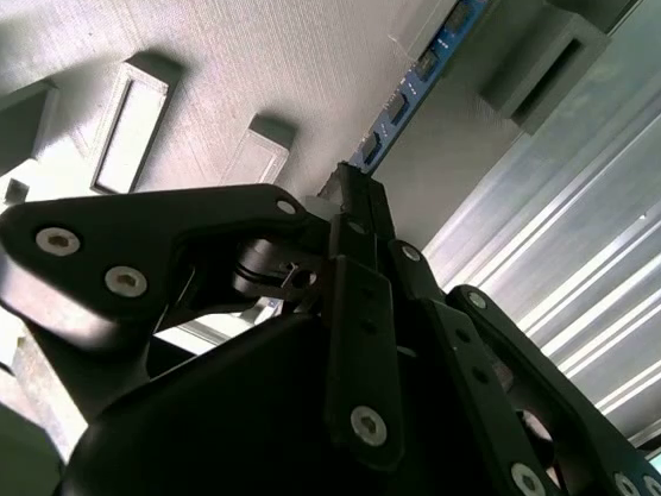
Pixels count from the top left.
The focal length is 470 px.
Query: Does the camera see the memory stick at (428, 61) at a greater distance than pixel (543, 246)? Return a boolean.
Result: False
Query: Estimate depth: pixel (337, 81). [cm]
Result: ~16.5 cm.
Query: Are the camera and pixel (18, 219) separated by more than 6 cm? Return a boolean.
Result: True
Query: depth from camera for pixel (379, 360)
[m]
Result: ~0.081 m.
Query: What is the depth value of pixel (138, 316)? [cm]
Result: ~7.0 cm.
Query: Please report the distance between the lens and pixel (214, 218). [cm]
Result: ~9.9 cm.
